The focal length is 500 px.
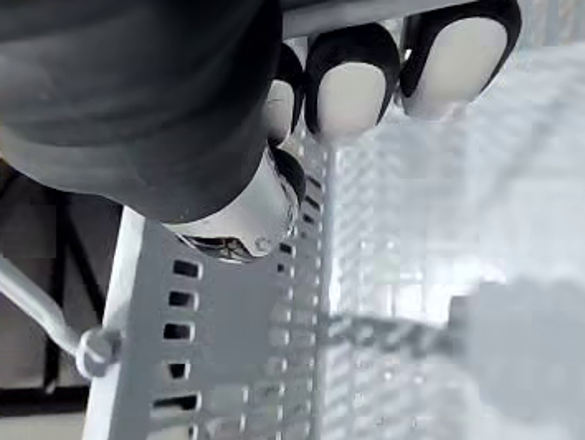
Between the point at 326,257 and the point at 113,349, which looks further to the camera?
the point at 326,257

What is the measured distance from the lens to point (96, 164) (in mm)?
65

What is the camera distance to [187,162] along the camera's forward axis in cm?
6.7

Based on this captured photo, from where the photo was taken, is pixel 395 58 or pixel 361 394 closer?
pixel 395 58

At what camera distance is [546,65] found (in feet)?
1.023

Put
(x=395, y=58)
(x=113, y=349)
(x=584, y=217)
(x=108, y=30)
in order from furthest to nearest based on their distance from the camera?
(x=584, y=217)
(x=113, y=349)
(x=395, y=58)
(x=108, y=30)

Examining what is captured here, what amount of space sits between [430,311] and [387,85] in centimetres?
24.4

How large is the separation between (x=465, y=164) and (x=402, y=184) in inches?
1.56

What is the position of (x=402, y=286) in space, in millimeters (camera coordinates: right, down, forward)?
(68, 41, 321)

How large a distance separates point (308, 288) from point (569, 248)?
0.149 meters

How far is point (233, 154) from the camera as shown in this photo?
7.1 centimetres

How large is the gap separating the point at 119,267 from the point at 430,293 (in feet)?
0.646

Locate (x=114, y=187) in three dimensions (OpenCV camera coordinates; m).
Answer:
(-0.026, -0.005, 0.071)

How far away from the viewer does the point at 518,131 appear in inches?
12.21

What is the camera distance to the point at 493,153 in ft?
1.028

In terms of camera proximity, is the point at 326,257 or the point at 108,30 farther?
the point at 326,257

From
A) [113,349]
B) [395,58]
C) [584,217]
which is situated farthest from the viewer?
[584,217]

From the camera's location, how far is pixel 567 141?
0.299 m

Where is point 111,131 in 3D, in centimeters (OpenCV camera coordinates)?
(-2.2, -1.1, 5.9)

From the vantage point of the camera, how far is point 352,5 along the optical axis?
0.070 meters

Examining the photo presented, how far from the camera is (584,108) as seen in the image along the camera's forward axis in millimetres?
299

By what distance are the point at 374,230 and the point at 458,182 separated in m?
0.060

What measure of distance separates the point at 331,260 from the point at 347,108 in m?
0.248
